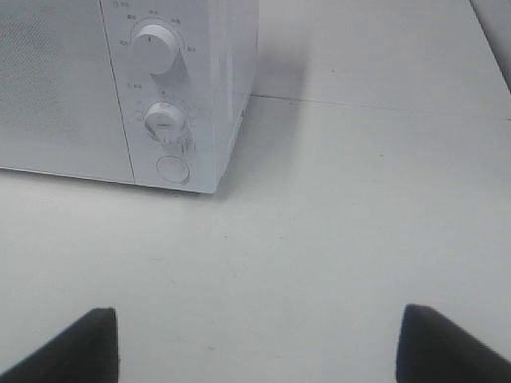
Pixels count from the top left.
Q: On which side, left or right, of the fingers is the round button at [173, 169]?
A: left
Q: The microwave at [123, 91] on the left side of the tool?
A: yes
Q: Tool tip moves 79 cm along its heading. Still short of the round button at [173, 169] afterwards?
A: no
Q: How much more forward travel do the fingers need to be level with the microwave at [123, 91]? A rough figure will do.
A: 15 in
